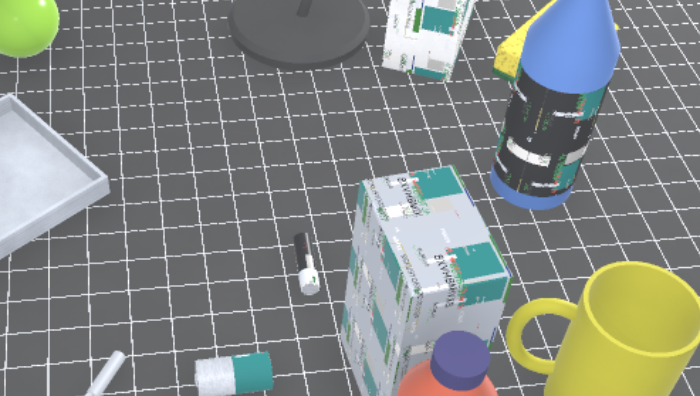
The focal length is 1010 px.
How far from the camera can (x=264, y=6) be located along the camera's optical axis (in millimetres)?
954

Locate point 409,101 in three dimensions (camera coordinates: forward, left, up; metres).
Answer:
(0.903, -0.052, 0.085)

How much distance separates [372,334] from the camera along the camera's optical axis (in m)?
0.633

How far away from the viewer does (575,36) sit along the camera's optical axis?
71.3cm

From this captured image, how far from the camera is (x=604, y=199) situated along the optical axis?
2.746 ft

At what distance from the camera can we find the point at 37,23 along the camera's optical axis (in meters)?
0.868

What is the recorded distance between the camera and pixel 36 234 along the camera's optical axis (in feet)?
2.489

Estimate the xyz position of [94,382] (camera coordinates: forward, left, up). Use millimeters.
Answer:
(666, 172, -125)

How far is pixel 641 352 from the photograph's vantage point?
59.9 cm

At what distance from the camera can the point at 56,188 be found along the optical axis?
2.604 feet

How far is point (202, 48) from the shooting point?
36.72 inches

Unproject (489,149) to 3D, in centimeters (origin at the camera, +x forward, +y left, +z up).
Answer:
(86.7, -11.7, 4.1)
